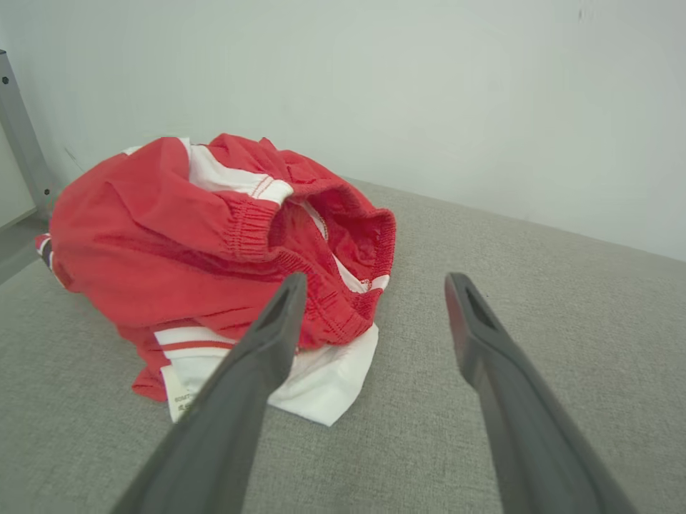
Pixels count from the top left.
What's the camera depth reading for the garment near 201,235? -> I'd say 17.2 centimetres.
What depth does the camera see point 317,290 at? -> Estimated at 21.3 centimetres.
Can you tell how far point 318,153 is from the camera? -> About 61.0 centimetres from the camera.
Camera-wise, point 377,218 or point 43,108, which is closer? -> Point 377,218.
Depth of point 213,29 from the viewer? -> Somewhere near 53.3 centimetres.
Which has the lower depth value, point 147,104 or point 617,129? -> Point 617,129 is in front.
Point 213,29 to the garment near 201,235, how far? -> Around 51.5 centimetres.
